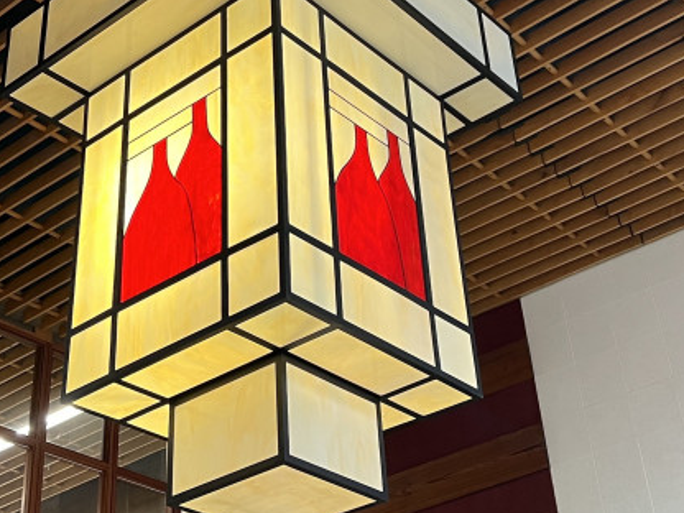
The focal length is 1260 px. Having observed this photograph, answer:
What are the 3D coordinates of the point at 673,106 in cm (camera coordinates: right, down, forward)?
(127, -58, 483)

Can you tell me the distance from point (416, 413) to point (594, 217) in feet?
8.61

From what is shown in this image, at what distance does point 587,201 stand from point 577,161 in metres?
0.30

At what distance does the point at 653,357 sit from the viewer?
17.6 feet

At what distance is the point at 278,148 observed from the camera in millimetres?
2709

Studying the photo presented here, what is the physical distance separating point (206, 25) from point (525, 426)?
10.1 ft

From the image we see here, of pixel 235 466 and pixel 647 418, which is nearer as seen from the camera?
pixel 235 466

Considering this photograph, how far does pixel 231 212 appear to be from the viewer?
272cm

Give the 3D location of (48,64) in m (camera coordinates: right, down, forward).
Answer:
(-0.76, -0.50, 3.23)

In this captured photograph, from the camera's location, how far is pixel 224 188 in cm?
276

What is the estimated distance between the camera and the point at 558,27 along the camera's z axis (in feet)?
14.4

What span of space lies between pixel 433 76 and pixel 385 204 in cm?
55

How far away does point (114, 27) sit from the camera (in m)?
3.15

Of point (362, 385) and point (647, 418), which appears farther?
point (647, 418)

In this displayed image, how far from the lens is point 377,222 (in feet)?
9.50

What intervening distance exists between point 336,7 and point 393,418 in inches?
40.5

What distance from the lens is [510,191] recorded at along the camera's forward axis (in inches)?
205

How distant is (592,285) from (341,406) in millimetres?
3006

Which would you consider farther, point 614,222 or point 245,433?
point 614,222

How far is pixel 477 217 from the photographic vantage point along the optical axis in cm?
541

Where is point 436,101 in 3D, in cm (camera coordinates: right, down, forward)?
(26, -42, 342)
